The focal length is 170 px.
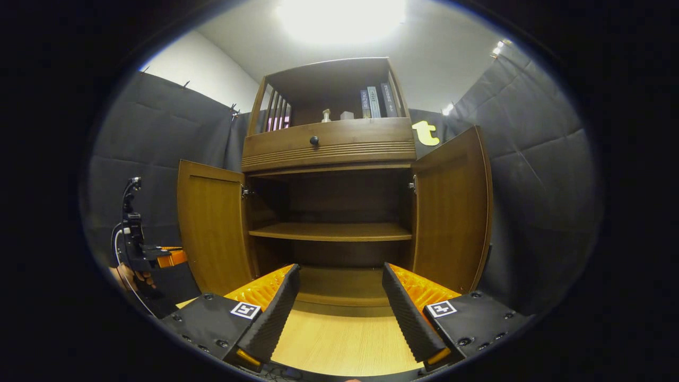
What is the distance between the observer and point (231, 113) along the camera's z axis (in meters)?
1.080

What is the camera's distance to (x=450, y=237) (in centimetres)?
24.2

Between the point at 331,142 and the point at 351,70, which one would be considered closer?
the point at 331,142

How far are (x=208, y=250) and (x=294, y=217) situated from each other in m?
0.511

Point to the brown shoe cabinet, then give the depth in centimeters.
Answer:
(329, 143), 46.4 centimeters

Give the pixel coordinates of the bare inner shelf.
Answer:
(329, 232)

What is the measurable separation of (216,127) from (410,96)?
1.778 m

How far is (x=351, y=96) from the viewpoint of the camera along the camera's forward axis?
0.791 meters

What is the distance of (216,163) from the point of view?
3.176ft

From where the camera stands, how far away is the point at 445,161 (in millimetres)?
253

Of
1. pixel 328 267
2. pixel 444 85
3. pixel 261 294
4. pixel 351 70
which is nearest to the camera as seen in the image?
pixel 261 294

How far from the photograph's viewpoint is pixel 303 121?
87.1 cm

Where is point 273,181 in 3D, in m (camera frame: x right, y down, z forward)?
(-0.287, -0.067, 0.685)

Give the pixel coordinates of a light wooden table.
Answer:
[339, 339]

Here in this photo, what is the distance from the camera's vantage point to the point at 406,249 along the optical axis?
0.535m

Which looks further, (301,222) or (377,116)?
(301,222)

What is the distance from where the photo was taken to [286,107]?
83.8 cm

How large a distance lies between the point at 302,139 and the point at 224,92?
5.134 ft

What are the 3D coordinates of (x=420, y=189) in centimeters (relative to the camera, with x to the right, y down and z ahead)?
(20.0, -1.5, 39.4)

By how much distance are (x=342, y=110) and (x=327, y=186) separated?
475mm
